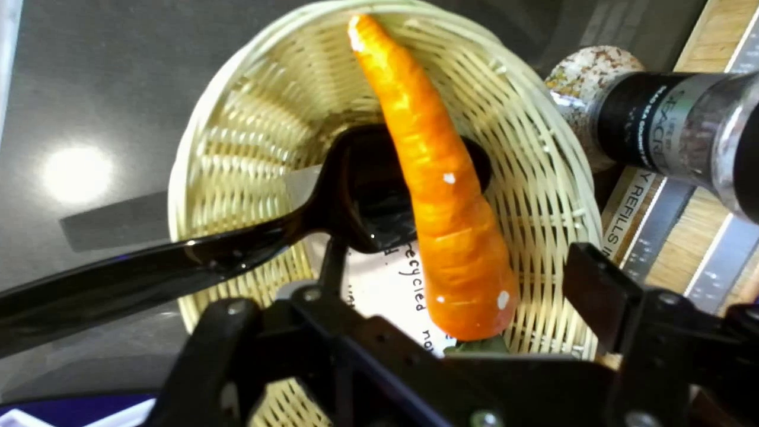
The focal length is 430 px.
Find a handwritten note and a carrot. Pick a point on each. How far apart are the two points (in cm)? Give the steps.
Handwritten note: pixel (383, 277), depth ≈ 21.7 cm
Carrot: pixel (470, 286), depth ≈ 17.4 cm
Difference in the image plane ≈ 3.5 cm
Depth difference = 21.7 − 17.4 = 4.3 cm
Straight-line distance = √(difference in the image plane² + depth difference²) = √(3.5² + 4.3²) = 5.5 cm
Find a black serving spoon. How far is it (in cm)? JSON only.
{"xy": [357, 208], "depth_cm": 18.9}
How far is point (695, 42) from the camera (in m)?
0.207
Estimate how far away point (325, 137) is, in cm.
19.9
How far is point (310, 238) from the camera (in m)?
0.211
